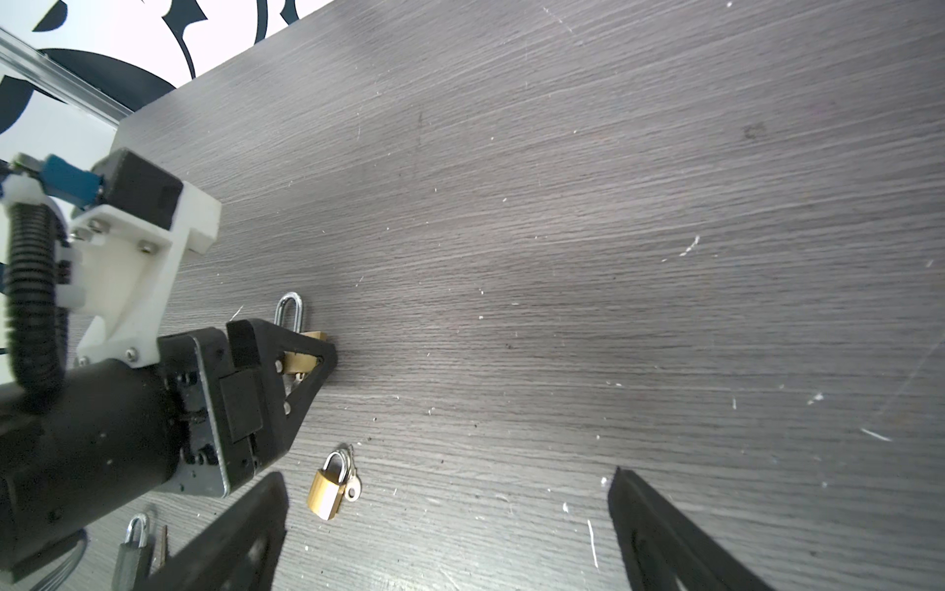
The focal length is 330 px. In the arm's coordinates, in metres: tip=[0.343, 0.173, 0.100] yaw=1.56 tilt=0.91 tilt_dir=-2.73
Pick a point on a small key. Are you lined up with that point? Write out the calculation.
Small key: pixel (352, 491)
Where the gripper would land, going straight down: (528, 458)
Gap right in the picture ≈ -0.111 m
Gap up in the picture ≈ -0.020 m
Picture right, in the arm's axes = (cos(yaw), sin(yaw)) = (cos(1.56), sin(1.56)) = (0.011, 1.000)
Picture up, in the arm's axes = (-sin(yaw), cos(yaw)) = (-1.000, 0.011)
Move = gap right × picture right + gap up × picture up = -0.111 × (0.011, 1.000) + (-0.020) × (-1.000, 0.011) = (0.019, -0.111) m
New position = tip + move = (0.343, 0.173) + (0.019, -0.111) = (0.362, 0.062) m
Length of the move = √(0.019² + (-0.111)²) = 0.113 m
Lined up (within 0.02 m)? 0.113 ≥ 0.02, so no
